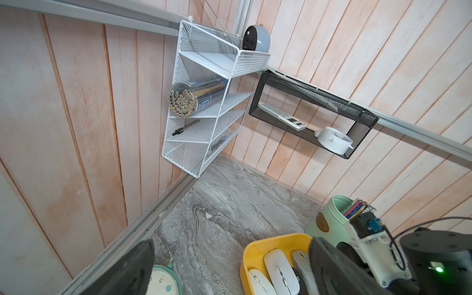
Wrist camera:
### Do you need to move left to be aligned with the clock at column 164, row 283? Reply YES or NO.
YES

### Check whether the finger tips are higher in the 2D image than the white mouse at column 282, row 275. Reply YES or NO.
YES.

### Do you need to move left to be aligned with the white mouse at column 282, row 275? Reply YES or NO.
NO

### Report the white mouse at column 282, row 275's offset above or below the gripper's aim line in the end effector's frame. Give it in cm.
You'd move 32.4 cm down.

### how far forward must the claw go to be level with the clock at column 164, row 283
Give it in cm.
Around 11.9 cm to go.

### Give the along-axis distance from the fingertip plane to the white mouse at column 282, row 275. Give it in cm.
Roughly 15.4 cm ahead of the tips.

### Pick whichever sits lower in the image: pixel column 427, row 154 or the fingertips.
In the image, the fingertips appear lower than pixel column 427, row 154.

